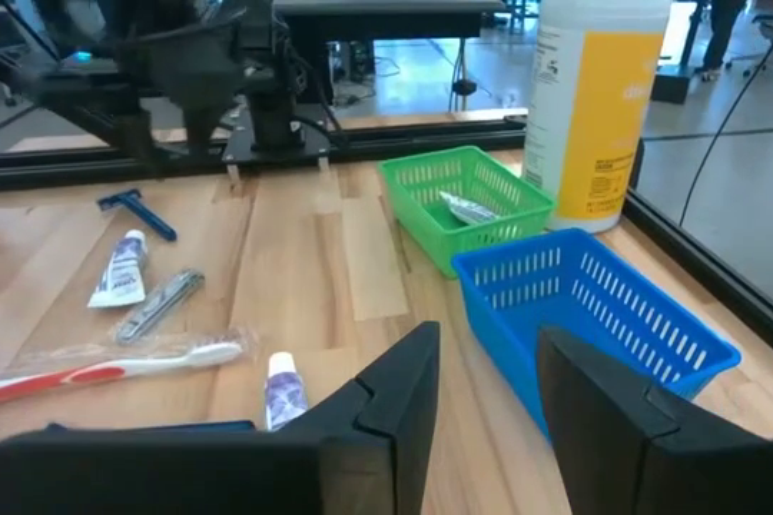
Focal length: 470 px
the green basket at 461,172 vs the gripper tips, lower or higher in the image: higher
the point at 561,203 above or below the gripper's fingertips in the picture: above
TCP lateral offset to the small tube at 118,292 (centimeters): left 27.0
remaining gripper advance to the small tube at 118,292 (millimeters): 228
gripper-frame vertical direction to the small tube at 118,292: down
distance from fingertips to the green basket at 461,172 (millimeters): 406
